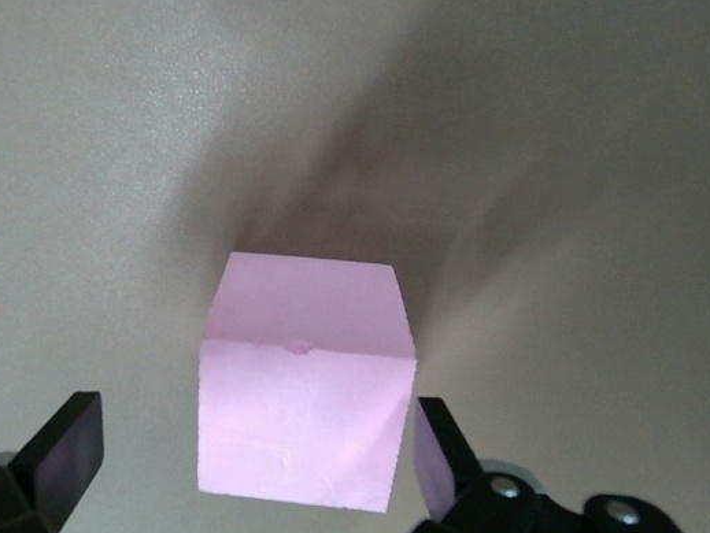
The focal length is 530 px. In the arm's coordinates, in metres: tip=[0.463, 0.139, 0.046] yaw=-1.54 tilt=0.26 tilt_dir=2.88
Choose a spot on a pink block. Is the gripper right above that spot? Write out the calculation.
Pink block: at (306, 378)
Spot straight below the gripper: (258, 423)
Gap right in the picture ≈ 0.015 m
Gap up in the picture ≈ 0.020 m
Picture right, in the arm's axes = (cos(yaw), sin(yaw)) = (cos(-1.54), sin(-1.54)) = (0.031, -1.000)
Picture up, in the arm's axes = (-sin(yaw), cos(yaw)) = (1.000, 0.031)
Move = gap right × picture right + gap up × picture up = 0.015 × (0.031, -1.000) + 0.020 × (1.000, 0.031) = (0.020, -0.014) m
Target = tip + move = (0.463, 0.139) + (0.020, -0.014) = (0.483, 0.125) m
Length of the move = √(0.020² + (-0.014)²) = 0.024 m
Lined up (within 0.02 m)? 0.024 ≥ 0.02, so no
